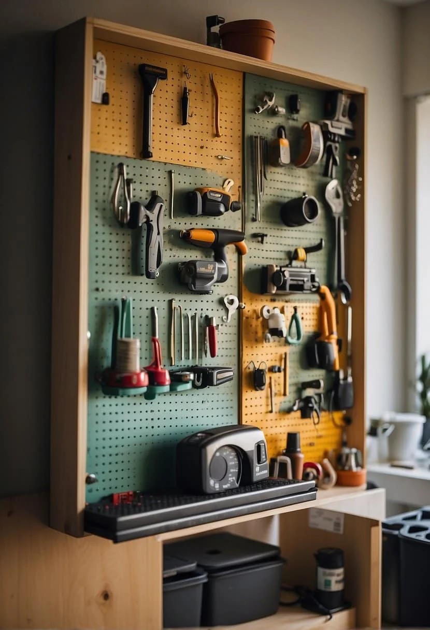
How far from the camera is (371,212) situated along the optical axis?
3357 millimetres

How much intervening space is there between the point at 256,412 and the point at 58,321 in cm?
79

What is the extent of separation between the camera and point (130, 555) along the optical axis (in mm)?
2271

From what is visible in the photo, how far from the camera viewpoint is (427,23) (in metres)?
3.44

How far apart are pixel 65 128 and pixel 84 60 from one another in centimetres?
19

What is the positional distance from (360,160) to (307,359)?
78 centimetres

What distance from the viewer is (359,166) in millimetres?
2902

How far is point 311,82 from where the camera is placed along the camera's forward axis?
8.89ft

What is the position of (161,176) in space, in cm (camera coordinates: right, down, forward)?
(-16, -42, 233)

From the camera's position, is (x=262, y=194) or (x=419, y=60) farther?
(x=419, y=60)

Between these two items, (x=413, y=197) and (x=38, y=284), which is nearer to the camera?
(x=38, y=284)

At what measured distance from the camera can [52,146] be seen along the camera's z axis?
2.23 m

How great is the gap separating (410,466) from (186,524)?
1.46 metres

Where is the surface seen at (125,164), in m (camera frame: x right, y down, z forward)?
(-0.26, -0.44, 2.24)

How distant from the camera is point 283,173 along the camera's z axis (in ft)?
8.81

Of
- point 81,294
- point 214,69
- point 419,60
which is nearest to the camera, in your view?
point 81,294

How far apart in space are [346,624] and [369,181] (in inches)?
71.6

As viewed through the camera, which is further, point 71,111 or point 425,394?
point 425,394

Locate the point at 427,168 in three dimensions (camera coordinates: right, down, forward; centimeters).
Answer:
(99, -68, 356)

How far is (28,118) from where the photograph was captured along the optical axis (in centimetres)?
219

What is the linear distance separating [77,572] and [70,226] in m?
0.98

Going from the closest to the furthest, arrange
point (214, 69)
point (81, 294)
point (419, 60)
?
point (81, 294) → point (214, 69) → point (419, 60)

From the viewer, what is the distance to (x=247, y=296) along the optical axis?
2574 mm
